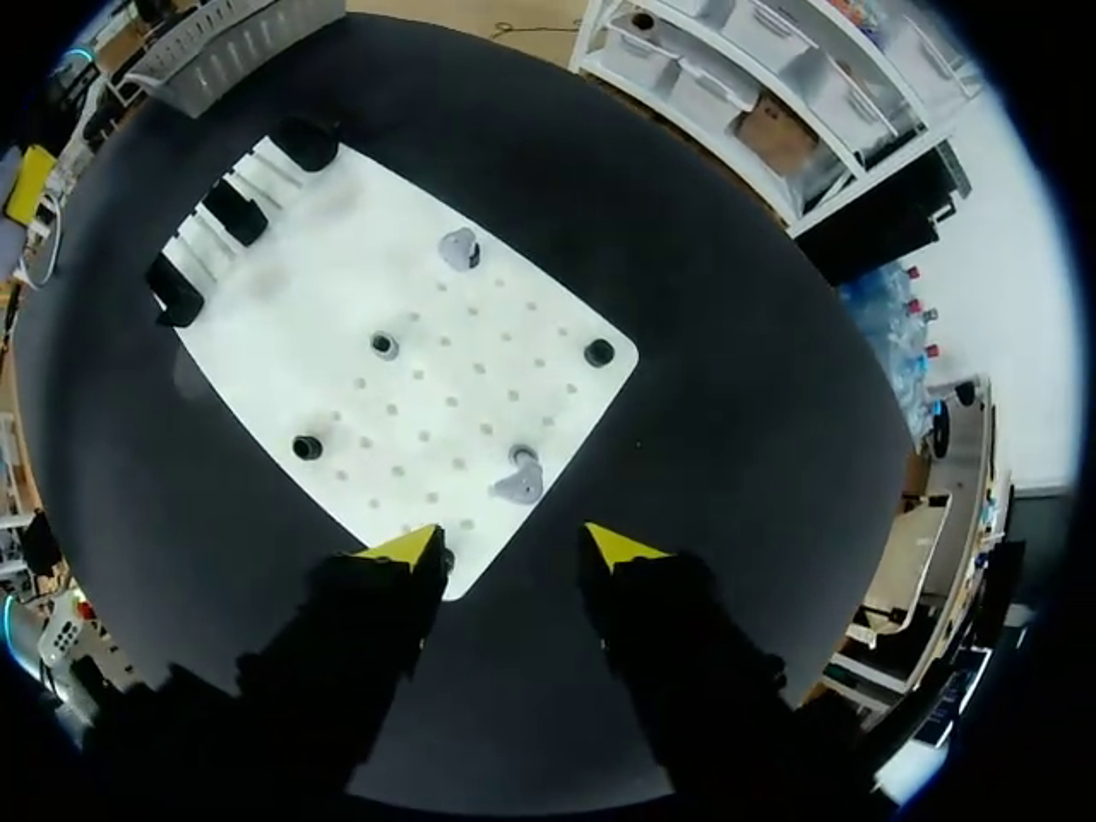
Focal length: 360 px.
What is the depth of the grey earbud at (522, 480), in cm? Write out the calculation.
Actual span ~ 2.0 cm
Edges: (510, 501), (536, 457)
Span in the image = sqrt((536 - 510)**2 + (501 - 457)**2) = 51 px
Depth = focal length * actual span / span in the image = 360 * 2.0 / 51 = 14.1 cm
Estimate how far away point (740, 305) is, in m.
0.20
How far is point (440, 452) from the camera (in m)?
0.16
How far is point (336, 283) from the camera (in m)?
0.16
